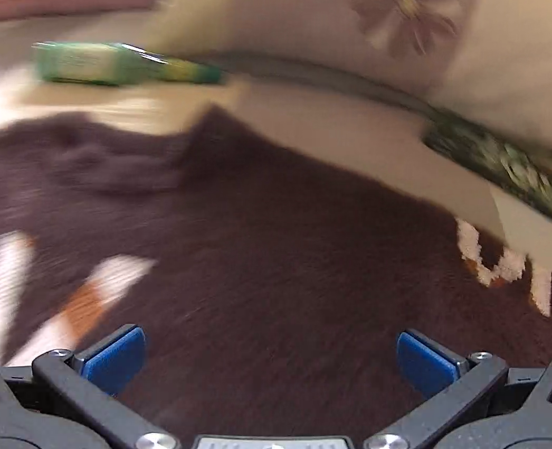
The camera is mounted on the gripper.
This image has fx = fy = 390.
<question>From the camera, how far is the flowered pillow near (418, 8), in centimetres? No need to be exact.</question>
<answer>35 cm</answer>
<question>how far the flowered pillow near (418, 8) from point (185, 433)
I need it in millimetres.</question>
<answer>425 mm</answer>
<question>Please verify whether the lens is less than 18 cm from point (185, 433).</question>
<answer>Yes</answer>
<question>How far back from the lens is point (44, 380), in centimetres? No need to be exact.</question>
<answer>8 cm</answer>
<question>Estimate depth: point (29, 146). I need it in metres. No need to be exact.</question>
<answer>0.28 m</answer>
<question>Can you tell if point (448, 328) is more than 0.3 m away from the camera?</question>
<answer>No</answer>
